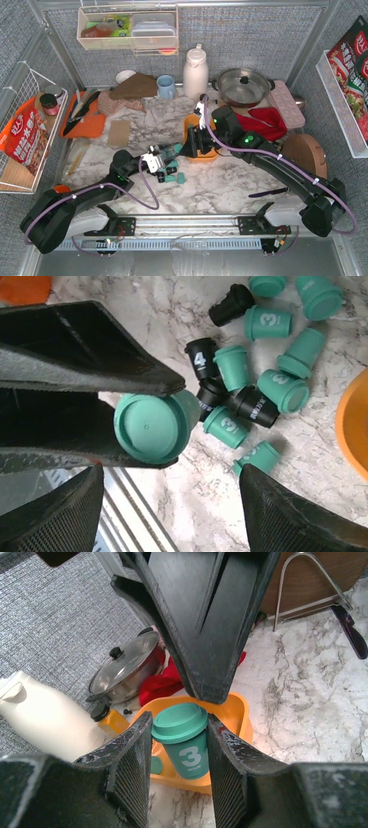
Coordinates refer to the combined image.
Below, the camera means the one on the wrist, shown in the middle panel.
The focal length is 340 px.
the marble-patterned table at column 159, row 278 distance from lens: 0.447 meters
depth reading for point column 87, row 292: 0.519 meters
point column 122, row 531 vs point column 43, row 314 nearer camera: point column 43, row 314
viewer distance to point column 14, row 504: 0.577 meters
